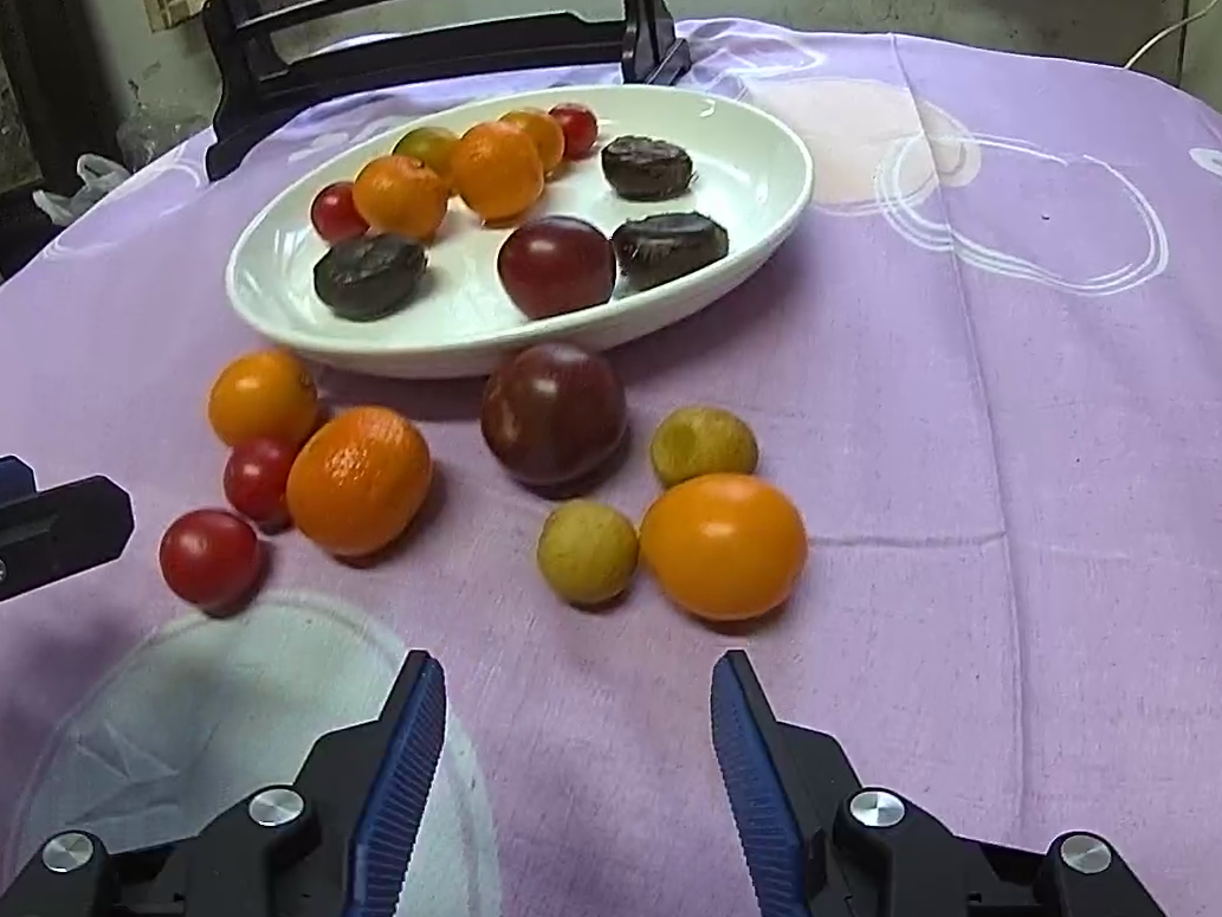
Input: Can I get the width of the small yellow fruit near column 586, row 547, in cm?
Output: 2.4
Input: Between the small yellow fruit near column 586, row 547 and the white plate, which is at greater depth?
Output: white plate
